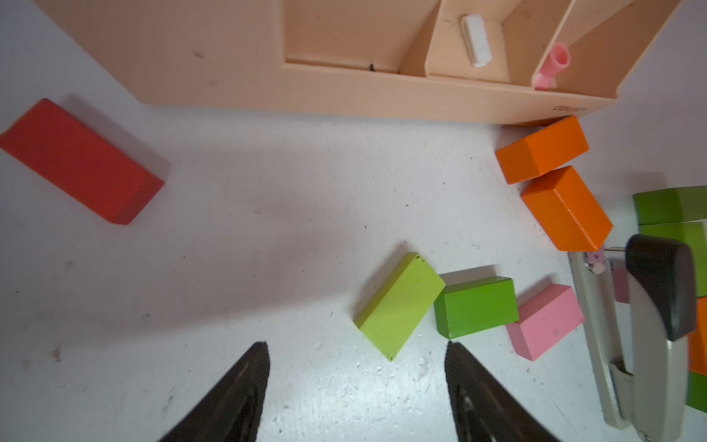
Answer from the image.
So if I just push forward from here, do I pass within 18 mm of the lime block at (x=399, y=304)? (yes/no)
no
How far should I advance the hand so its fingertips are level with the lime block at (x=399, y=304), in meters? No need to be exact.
0.05 m ahead.
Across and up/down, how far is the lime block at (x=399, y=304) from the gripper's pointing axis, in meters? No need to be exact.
It's 0.03 m right and 0.03 m down.
